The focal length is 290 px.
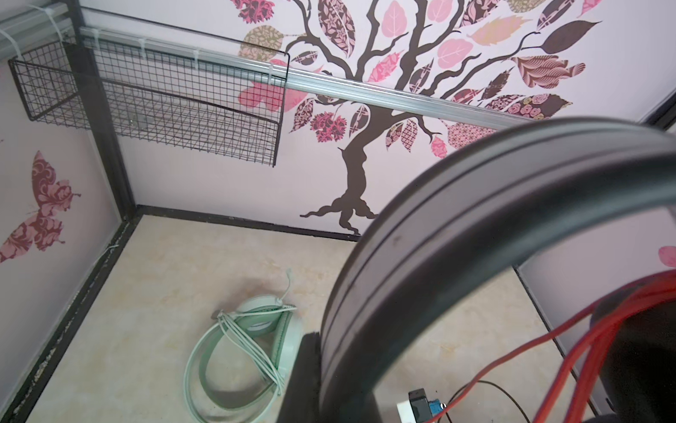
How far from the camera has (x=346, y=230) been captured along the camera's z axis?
34.81 inches

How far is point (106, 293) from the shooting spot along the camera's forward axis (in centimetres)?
58.9

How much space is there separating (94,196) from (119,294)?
0.701 feet

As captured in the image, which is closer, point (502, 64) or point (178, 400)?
point (178, 400)

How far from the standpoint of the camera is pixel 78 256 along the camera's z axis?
60.2cm

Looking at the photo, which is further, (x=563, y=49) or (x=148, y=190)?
(x=148, y=190)

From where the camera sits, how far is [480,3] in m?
0.496

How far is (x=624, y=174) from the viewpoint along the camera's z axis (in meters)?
0.049

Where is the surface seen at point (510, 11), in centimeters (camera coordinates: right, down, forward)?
(31.2, -34.0, 50.9)

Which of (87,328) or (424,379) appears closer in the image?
(87,328)

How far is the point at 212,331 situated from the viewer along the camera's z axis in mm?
575

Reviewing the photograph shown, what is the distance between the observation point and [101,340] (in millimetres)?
538

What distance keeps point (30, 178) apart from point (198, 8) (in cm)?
38.7

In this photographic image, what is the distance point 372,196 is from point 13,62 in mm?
723

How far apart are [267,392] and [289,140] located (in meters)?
0.487

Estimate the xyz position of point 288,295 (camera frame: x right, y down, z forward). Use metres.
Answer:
(-0.120, 0.184, 0.696)

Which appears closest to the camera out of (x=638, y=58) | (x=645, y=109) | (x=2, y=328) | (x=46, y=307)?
(x=2, y=328)

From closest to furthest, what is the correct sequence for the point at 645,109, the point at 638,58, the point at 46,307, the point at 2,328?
the point at 2,328, the point at 46,307, the point at 638,58, the point at 645,109

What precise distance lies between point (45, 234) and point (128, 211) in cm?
22.5

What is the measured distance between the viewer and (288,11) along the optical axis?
48.0 centimetres

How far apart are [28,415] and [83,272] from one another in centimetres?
25.4

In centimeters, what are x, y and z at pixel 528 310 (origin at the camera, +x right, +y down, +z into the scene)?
(53.3, 25.5, 86.1)

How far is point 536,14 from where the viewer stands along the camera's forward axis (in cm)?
51.5
